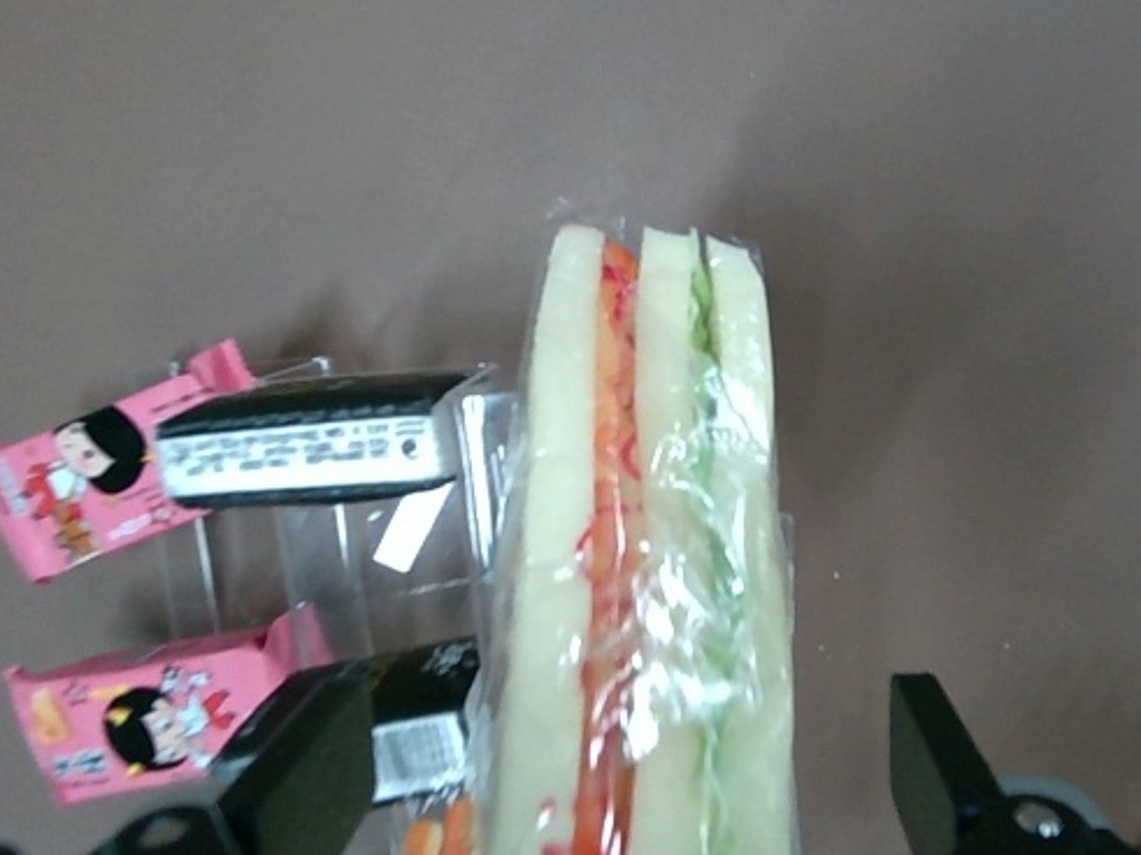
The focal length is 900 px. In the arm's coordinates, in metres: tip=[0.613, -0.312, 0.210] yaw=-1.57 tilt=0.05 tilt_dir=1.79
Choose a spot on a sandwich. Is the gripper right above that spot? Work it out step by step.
Sandwich: at (640, 633)
Going straight down, the gripper lands at: (639, 685)
Error right in the image ≈ 0.000 m
Error up in the image ≈ 0.011 m
Image right, in the arm's axes = (cos(yaw), sin(yaw)) = (cos(-1.57), sin(-1.57)) = (0.001, -1.000)
Image up, in the arm's axes = (-sin(yaw), cos(yaw)) = (1.000, 0.001)
Move = error right · image right + error up · image up = 0.000 · (0.001, -1.000) + 0.011 · (1.000, 0.001) = (0.011, 0.000) m
Goal = tip + move = (0.613, -0.312) + (0.011, 0.000) = (0.624, -0.312) m
Length of the move = √(0.011² + 0.000²) = 0.011 m
Lined up (within 0.02 m)? 0.011 < 0.02, so yes
